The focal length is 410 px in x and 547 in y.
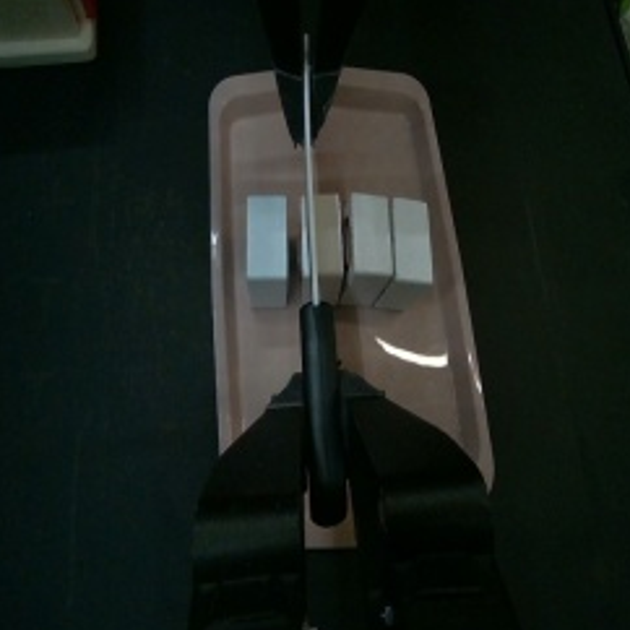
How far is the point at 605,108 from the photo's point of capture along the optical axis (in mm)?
285

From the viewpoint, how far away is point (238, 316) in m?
0.230

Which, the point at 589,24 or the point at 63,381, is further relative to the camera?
the point at 589,24

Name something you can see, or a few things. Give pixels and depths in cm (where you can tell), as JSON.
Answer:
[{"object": "reddish-brown tray", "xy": [230, 318], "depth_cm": 22.6}, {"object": "sushi roll", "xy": [339, 251]}]

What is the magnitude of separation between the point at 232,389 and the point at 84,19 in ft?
0.676

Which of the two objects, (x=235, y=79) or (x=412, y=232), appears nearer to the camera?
(x=412, y=232)

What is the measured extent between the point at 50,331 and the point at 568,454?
291 mm

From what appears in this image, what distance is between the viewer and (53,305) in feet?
0.741

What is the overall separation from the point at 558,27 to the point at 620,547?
26.7 cm

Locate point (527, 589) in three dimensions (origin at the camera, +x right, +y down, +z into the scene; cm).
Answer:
(10.9, 10.6, 20.8)

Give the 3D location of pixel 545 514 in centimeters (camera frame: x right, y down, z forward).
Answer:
(12.3, 8.0, 21.7)

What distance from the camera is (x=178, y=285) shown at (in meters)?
0.235

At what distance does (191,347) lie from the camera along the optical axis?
0.745ft

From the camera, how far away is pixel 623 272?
255 millimetres

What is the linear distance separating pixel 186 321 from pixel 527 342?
19.8 cm

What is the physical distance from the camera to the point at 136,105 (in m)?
0.260

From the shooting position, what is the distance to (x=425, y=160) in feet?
0.826
